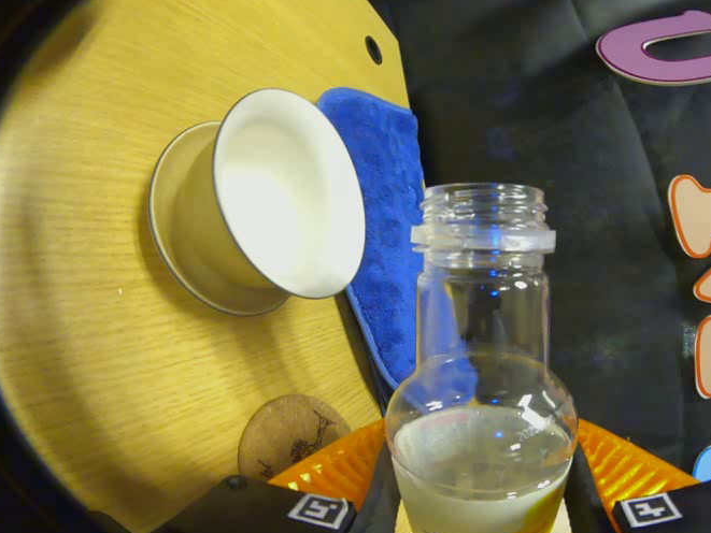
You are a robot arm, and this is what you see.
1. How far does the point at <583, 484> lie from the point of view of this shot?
The point at <583, 484> appears at a camera distance of 5.8 centimetres.
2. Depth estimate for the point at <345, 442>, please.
The z-distance from the camera to the point at <345, 442> is 11.1 centimetres.
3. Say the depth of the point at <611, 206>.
Along the camera's viewing axis, the point at <611, 206> is 31.3 centimetres out.
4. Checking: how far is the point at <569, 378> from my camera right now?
The estimated depth of the point at <569, 378> from the camera is 34.2 centimetres.
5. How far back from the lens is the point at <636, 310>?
Along the camera's viewing axis, the point at <636, 310> is 29.0 centimetres out.
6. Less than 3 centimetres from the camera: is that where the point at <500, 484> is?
no
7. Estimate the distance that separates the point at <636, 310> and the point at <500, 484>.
The estimated distance from the point at <500, 484> to the point at <636, 310> is 38.1 centimetres.
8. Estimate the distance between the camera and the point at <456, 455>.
Relative to the camera, the point at <456, 455> sits at a depth of 7.6 centimetres.
